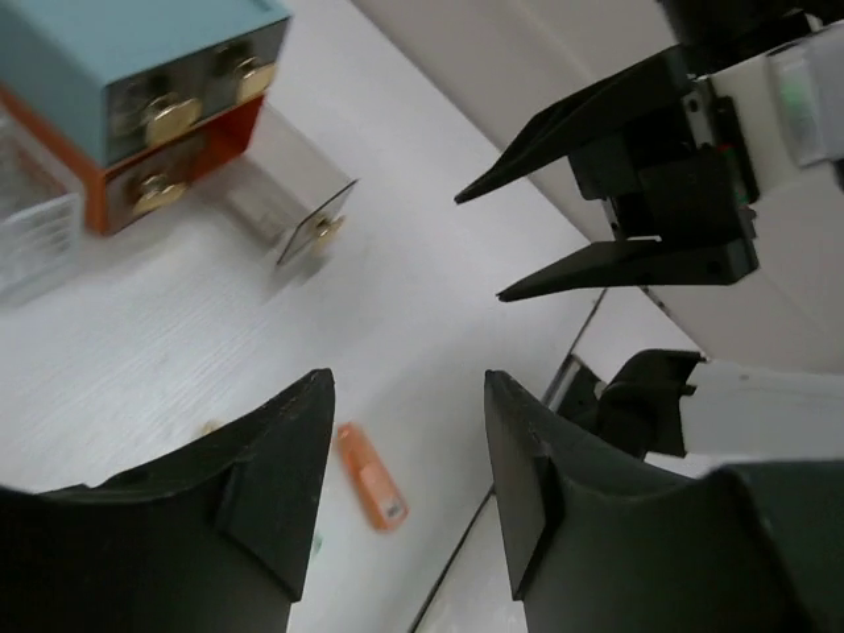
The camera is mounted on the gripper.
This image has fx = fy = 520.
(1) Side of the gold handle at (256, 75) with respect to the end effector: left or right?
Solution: Left
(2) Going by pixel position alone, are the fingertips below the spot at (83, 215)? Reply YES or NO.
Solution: YES
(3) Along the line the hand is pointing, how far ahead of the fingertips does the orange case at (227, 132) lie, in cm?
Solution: About 31.2cm
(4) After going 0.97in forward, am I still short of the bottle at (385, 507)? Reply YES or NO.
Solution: YES
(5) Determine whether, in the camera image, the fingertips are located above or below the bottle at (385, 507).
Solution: Above
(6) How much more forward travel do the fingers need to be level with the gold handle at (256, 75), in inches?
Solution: About 11.5in
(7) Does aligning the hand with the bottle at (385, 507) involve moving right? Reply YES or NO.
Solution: NO
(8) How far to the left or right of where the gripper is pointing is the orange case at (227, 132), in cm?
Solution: 15.8cm left
